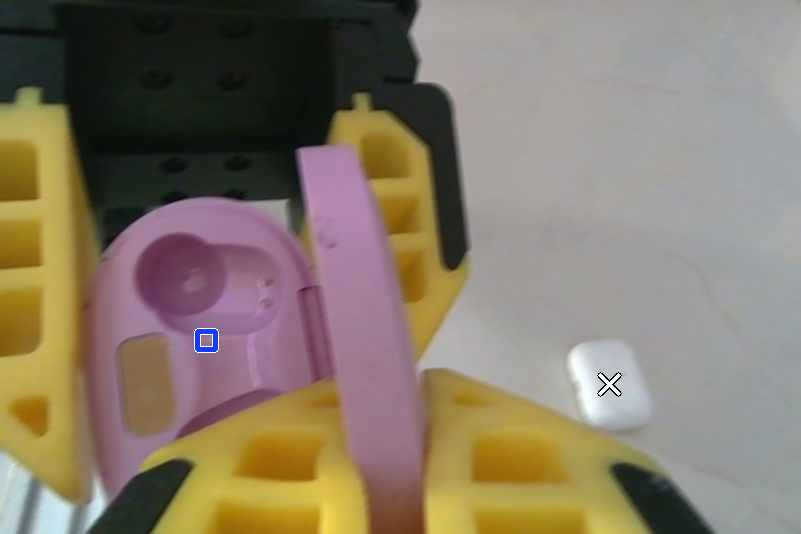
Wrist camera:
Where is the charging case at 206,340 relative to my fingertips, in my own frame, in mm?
left 33 / up 6 / forward 7
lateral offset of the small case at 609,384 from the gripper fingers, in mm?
right 140
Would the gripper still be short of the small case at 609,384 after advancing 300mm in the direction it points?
no
